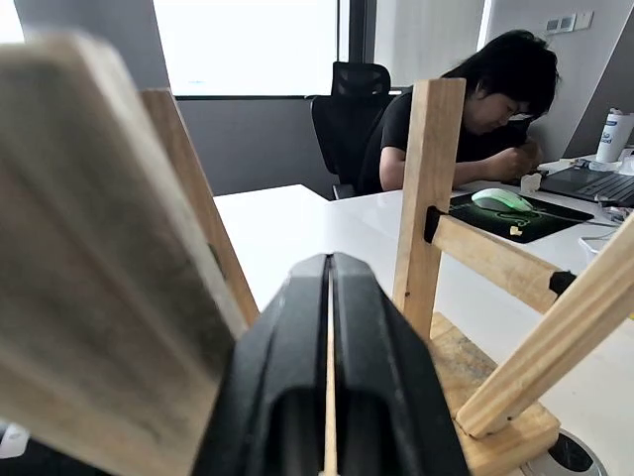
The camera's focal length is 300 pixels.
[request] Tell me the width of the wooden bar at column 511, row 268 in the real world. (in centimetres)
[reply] Around 2.3 centimetres.
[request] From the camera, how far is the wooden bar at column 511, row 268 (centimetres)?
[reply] Around 16.5 centimetres.
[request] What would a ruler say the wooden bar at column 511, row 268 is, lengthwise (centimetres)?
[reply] Around 8.0 centimetres.
